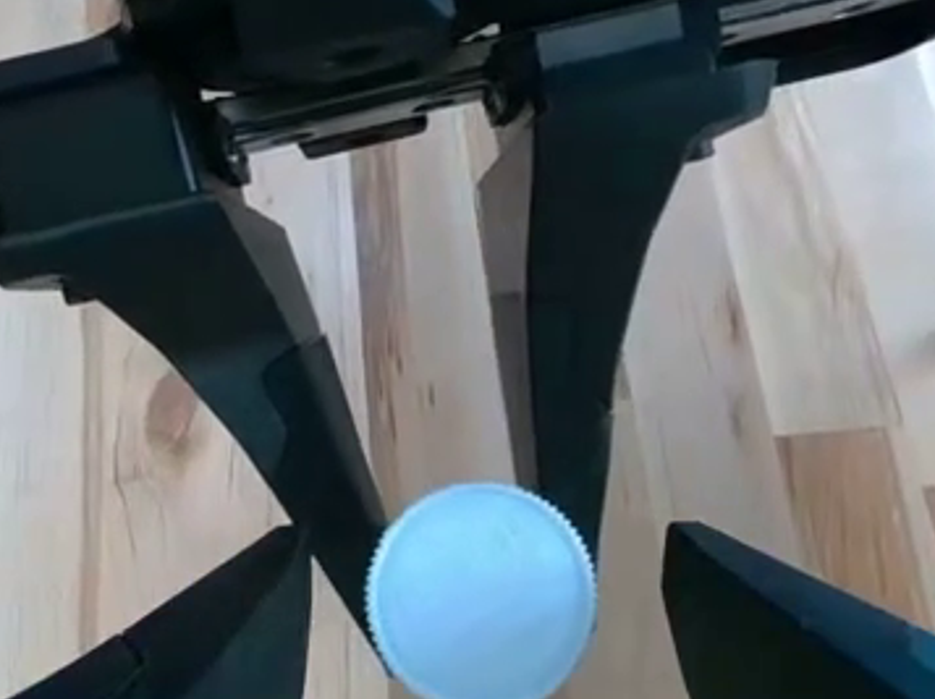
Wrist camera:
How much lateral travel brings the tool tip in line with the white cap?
0.4 centimeters left
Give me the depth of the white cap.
about 9.6 centimeters
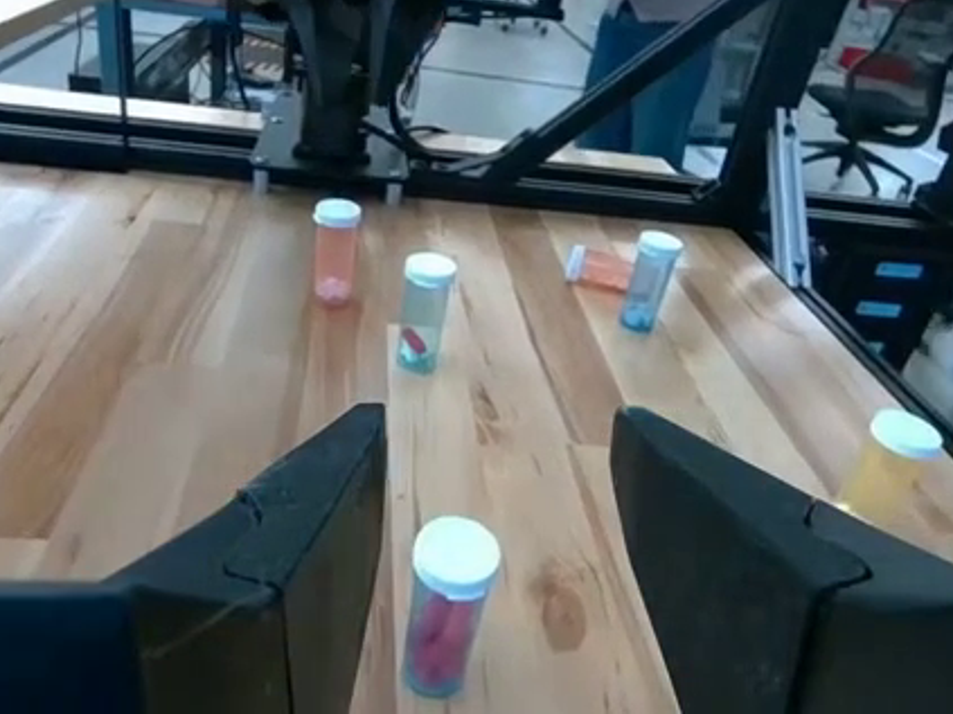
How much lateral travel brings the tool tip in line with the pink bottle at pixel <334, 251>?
7.7 centimeters left
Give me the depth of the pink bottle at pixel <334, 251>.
about 43.2 centimeters
